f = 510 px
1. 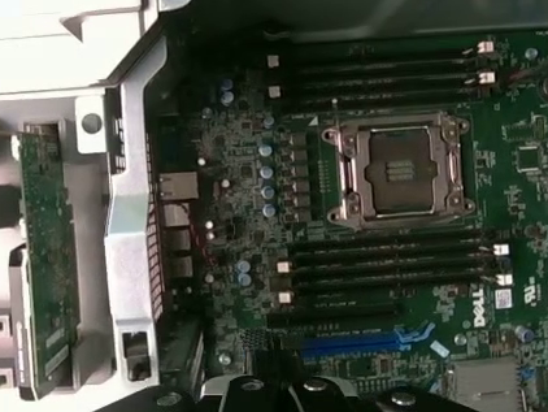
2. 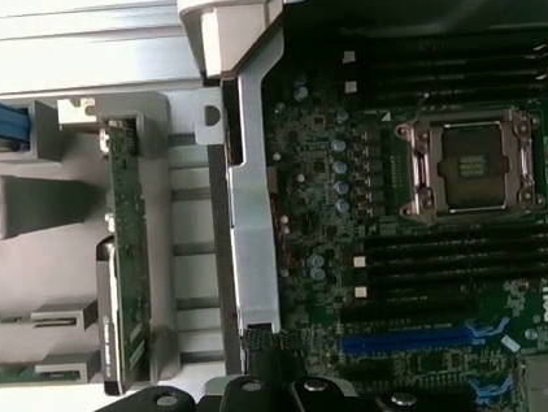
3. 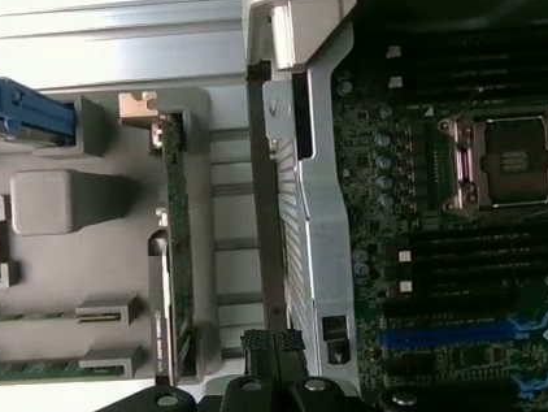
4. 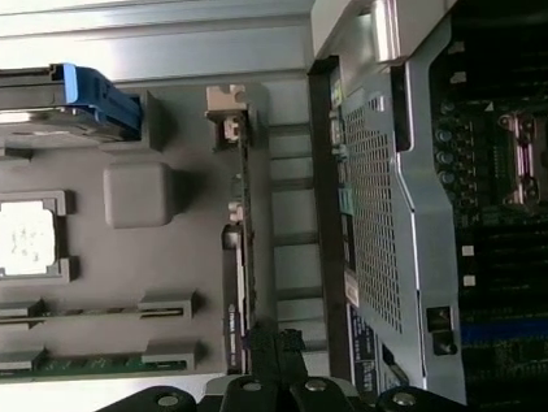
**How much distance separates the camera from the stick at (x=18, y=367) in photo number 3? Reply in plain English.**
Approximately 353 mm.

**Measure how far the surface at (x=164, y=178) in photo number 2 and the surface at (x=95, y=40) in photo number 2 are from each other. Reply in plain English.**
Just about 114 mm.

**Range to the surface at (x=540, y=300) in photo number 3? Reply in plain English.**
I'd say 370 mm.

